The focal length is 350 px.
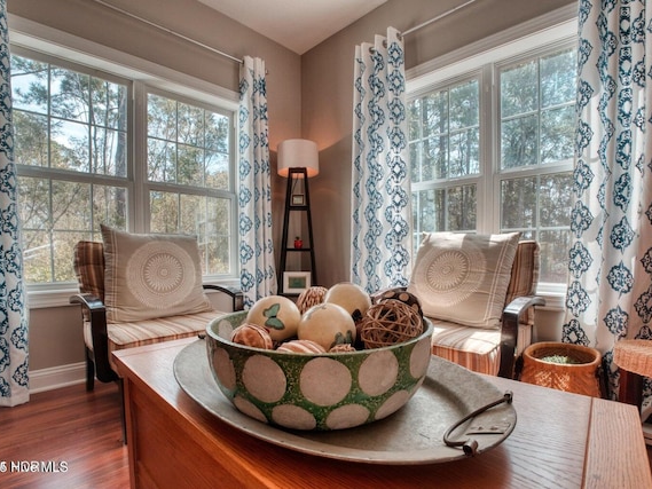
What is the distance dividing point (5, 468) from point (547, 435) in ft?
6.23

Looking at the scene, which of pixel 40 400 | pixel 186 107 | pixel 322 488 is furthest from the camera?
pixel 186 107

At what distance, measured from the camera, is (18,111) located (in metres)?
2.15

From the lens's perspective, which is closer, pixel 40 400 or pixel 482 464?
pixel 482 464

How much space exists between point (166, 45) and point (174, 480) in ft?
9.45

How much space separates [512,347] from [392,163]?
4.96 feet

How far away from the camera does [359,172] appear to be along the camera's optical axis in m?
2.74

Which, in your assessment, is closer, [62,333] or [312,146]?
[62,333]

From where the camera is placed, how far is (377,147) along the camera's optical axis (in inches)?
103

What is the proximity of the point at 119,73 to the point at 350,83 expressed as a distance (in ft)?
5.79

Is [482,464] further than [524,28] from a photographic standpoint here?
No

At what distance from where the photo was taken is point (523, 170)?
2.21 m

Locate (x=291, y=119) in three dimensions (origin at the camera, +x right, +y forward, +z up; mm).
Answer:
(-334, 3453, 1228)

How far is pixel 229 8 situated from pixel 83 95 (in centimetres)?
130

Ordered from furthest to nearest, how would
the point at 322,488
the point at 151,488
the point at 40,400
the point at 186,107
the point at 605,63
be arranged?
1. the point at 186,107
2. the point at 40,400
3. the point at 605,63
4. the point at 151,488
5. the point at 322,488

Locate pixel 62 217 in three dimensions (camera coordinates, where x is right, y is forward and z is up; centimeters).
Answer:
(-171, 231, 18)

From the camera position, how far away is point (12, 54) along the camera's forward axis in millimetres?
2127

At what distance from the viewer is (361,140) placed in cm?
271

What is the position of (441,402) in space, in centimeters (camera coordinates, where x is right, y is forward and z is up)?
(18, 54, -25)

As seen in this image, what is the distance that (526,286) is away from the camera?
1.85m

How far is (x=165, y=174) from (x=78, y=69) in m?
0.83

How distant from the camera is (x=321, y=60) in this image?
10.8 ft

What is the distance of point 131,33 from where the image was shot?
2.43 meters
